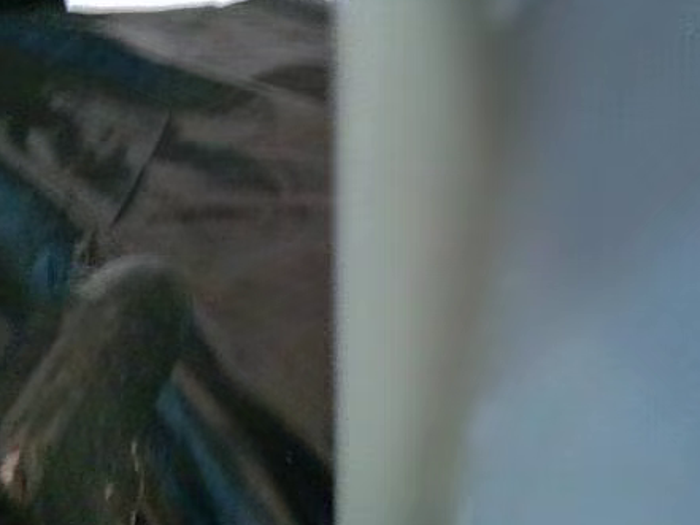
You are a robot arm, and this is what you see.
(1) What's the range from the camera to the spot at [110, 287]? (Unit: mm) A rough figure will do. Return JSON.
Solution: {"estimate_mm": 80}
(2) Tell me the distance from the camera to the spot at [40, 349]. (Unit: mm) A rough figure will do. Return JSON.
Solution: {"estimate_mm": 68}
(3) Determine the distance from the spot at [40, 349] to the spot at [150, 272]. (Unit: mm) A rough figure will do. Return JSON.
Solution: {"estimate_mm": 17}
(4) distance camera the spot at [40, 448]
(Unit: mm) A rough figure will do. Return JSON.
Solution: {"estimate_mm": 64}
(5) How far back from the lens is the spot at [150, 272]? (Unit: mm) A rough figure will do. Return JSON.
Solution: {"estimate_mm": 80}
